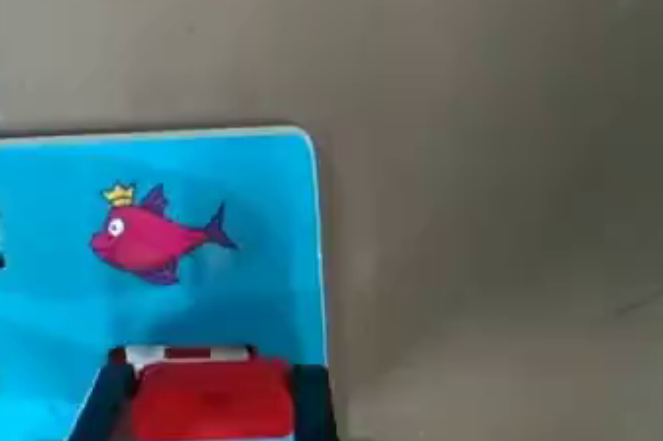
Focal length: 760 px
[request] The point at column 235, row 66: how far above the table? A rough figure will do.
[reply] 0 cm
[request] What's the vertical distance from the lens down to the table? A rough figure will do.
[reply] 15 cm
